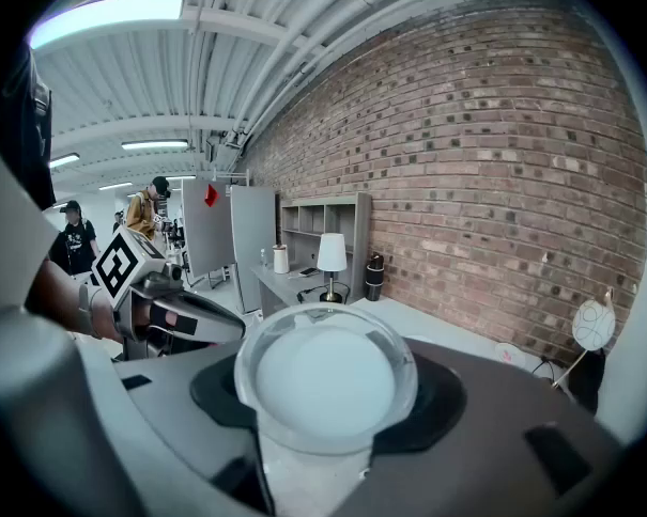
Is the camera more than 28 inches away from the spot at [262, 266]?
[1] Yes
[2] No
[1]
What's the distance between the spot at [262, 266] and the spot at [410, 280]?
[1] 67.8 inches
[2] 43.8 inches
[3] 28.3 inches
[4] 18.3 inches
[2]
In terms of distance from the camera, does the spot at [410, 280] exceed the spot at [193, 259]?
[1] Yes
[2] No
[2]
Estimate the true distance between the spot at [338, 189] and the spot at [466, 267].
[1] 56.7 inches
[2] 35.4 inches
[2]
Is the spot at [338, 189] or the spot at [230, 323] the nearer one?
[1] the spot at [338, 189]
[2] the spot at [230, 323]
[2]
